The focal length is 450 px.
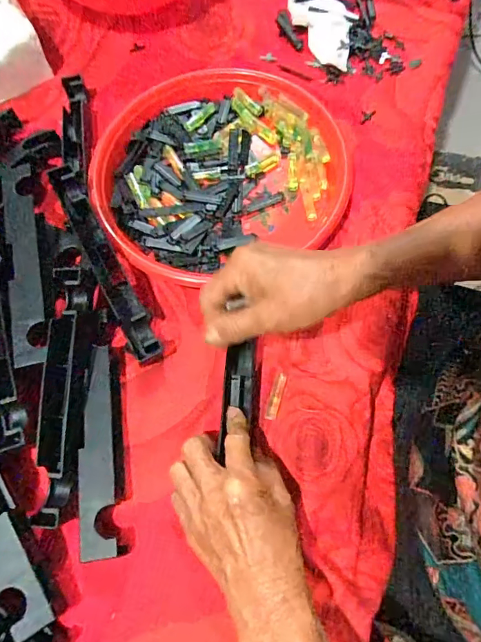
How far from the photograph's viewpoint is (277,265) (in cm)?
30.0

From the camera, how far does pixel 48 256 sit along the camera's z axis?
1.417 ft

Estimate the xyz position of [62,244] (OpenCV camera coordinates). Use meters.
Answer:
(-0.172, -0.074, 0.429)

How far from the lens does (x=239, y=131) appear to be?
47.4 centimetres

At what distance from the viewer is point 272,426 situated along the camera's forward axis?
374mm

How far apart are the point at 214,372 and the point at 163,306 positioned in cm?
8.5

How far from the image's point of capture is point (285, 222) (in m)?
0.446

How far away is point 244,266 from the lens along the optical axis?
0.304 m

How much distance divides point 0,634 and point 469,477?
33.9 cm

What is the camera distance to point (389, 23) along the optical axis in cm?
52.8

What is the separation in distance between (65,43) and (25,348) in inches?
17.00

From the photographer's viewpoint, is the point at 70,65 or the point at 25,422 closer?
the point at 25,422

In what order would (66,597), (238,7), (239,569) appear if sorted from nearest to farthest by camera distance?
1. (239,569)
2. (66,597)
3. (238,7)

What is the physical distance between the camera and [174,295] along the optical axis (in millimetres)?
420

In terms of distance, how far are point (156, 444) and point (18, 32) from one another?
47.2cm

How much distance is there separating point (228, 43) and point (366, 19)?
0.544ft

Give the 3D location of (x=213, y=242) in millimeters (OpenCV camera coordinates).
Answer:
(-26, -76, 429)

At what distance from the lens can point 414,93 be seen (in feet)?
1.626

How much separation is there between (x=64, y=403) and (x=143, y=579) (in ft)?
0.475

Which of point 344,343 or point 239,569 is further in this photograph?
point 344,343

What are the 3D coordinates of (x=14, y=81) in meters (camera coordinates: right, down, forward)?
(-0.261, -0.276, 0.504)

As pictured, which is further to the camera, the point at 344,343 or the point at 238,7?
the point at 238,7

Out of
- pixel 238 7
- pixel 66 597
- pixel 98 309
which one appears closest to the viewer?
pixel 66 597
